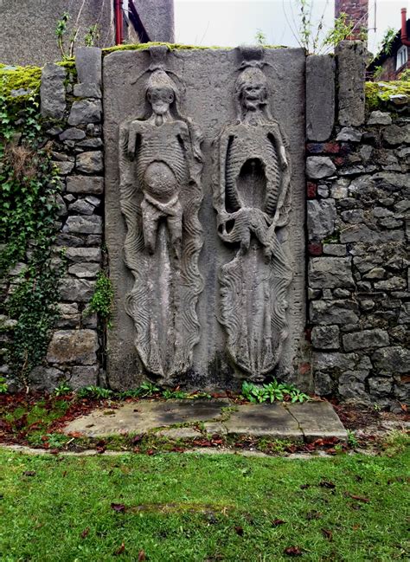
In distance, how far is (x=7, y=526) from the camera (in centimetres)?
253

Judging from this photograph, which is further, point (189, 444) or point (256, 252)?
point (256, 252)

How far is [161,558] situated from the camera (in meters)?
2.26

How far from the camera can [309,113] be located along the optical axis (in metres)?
4.70

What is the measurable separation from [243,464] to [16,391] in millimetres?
2602

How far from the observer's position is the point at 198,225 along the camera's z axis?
479 cm

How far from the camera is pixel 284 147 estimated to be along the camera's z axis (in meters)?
4.77

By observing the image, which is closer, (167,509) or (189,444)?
(167,509)

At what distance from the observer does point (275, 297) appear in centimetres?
478

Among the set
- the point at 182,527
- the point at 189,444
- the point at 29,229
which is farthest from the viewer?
the point at 29,229

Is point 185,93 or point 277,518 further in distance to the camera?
point 185,93

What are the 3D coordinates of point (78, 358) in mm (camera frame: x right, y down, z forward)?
(-1287, 782, 4676)

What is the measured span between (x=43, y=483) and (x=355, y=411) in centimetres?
294

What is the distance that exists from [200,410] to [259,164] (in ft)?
8.29

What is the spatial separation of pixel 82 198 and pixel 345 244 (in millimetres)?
2740

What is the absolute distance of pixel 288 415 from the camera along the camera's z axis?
13.5 feet

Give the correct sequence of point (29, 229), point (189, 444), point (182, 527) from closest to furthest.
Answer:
point (182, 527), point (189, 444), point (29, 229)

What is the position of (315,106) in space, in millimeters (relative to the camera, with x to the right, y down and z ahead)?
(1127, -1786, 4707)

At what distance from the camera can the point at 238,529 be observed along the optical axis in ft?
8.12

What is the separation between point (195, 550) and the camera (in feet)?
7.60

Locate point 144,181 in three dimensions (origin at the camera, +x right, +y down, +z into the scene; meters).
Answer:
(-0.62, -1.01, 4.68)

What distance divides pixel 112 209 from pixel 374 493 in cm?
355

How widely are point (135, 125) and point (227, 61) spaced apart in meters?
1.22
